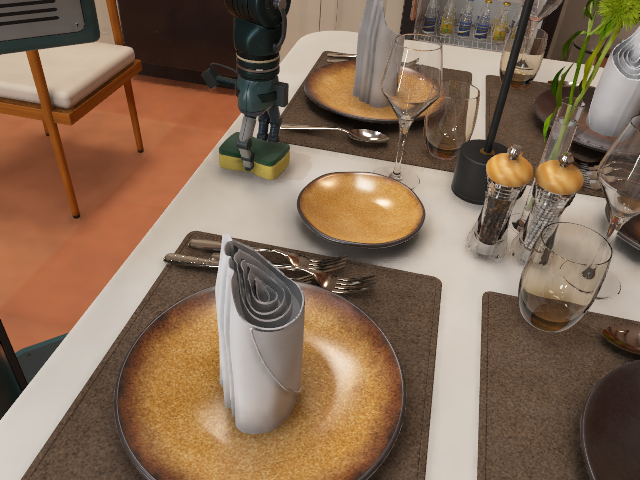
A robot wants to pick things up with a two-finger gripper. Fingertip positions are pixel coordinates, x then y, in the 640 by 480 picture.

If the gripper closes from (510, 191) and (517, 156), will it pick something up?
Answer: Yes

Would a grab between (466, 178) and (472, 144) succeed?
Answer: No

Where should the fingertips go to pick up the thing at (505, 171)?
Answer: [[484, 160], [530, 184]]

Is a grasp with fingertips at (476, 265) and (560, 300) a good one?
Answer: No

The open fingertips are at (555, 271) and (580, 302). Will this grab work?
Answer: No

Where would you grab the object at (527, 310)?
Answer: [[519, 259], [603, 294]]

